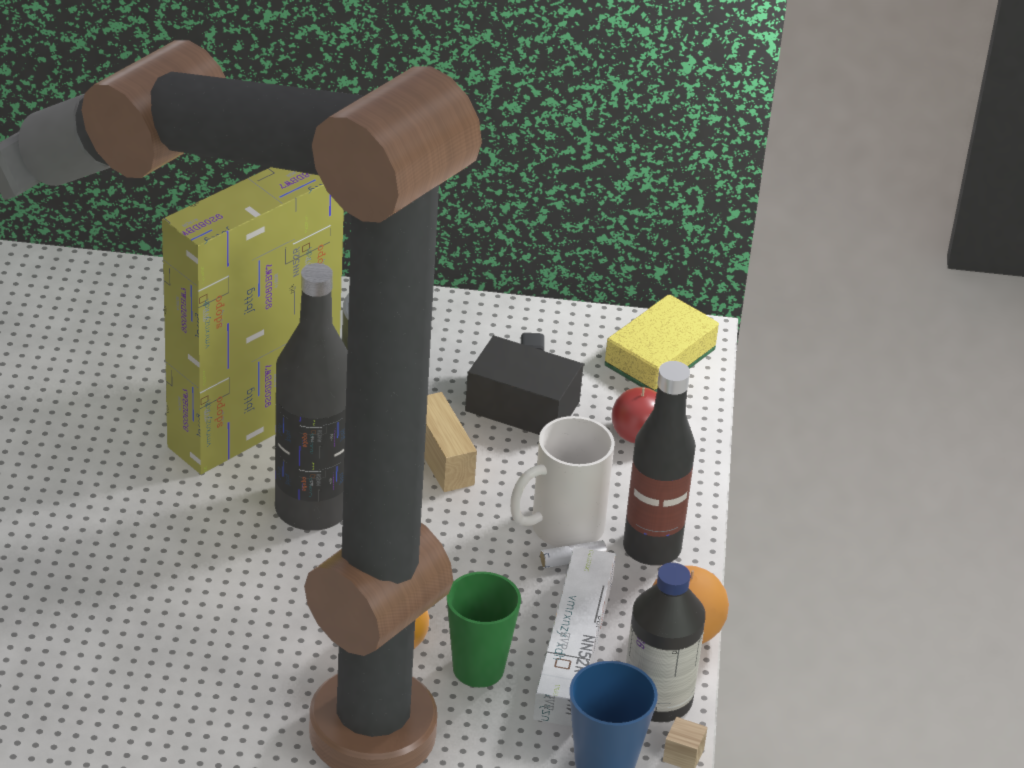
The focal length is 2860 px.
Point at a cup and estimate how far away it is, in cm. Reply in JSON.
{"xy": [610, 714], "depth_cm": 266.7}
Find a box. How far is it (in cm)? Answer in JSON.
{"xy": [574, 631], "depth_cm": 274.3}
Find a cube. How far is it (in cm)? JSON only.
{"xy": [685, 743], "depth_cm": 264.9}
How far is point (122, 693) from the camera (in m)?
2.70
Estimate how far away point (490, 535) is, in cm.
289.2
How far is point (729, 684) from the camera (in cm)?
383.5
